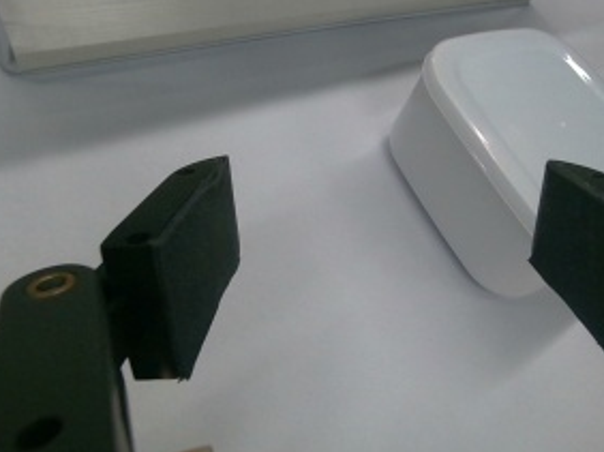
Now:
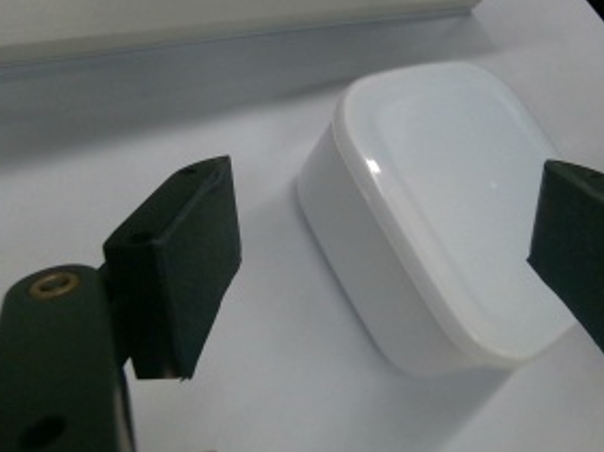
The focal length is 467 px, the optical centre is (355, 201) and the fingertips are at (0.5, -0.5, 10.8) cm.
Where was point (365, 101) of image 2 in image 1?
[449, 57]
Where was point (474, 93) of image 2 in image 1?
[542, 52]
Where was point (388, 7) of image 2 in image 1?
out of view
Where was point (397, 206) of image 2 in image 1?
[484, 136]
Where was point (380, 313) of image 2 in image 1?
[468, 241]
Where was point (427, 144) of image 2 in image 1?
[505, 92]
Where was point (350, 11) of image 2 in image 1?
[422, 3]
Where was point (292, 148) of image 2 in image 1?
[382, 113]
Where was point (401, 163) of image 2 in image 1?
[485, 105]
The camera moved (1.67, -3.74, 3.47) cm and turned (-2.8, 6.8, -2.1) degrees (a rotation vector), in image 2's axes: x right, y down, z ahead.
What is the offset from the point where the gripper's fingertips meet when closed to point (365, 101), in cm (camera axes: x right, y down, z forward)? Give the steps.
Same point in image 1: (449, 57)
Lens distortion: small
Corrected for the turn = (449, 57) rotated by (2.8, -6.8, 2.1) degrees = (399, 37)
Parallax in y = 37 − 101 = -64 px
Pixels from centre = 37 − 201 = -164 px
Depth = (focal length × move down − pixels from centre × move ahead) ÷ parallax = (467 × (-3.74) − (-164) × 3.47) ÷ (-64) = (-1746.58 − (-569.08)) ÷ (-64) = -1177.5 ÷ (-64) = 18.4 cm
Right of the camera = (x − centre x) × depth ÷ focal length = (365 − 355) × 18.4 ÷ 467 = 0.4 cm
Down from the camera = (y − centre y) × depth ÷ focal length = (101 − 201) × 18.4 ÷ 467 = -3.9 cm
From the fingertips = (right, down, depth) − fingertips = (0.4, -3.9, 18.4) − (0.5, -0.5, 10.8) = (-0.1, -3.4, 7.6) cm
Between the fingers? no
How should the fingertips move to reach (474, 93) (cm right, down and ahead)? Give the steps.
Same point in image 1: (542, 52)
Lens distortion: small
Corrected for the turn = (542, 52) rotated by (2.8, -6.8, 2.1) degrees = (488, 39)
Parallax in y = 39 − 93 = -54 px
Pixels from centre = 39 − 201 = -162 px
Depth = (focal length × move down − pixels from centre × move ahead) ÷ parallax = (467 × (-3.74) − (-162) × 3.47) ÷ (-54) = (-1746.58 − (-562.14)) ÷ (-54) = -1184.44 ÷ (-54) = 21.9 cm
Right of the camera = (x − centre x) × depth ÷ focal length = (474 − 355) × 21.9 ÷ 467 = 5.6 cm
Down from the camera = (y − centre y) × depth ÷ focal length = (93 − 201) × 21.9 ÷ 467 = -5.1 cm
From the fingertips = (right, down, depth) − fingertips = (5.6, -5.1, 21.9) − (0.5, -0.5, 10.8) = (5.1, -4.6, 11.1) cm
Between the fingers? no
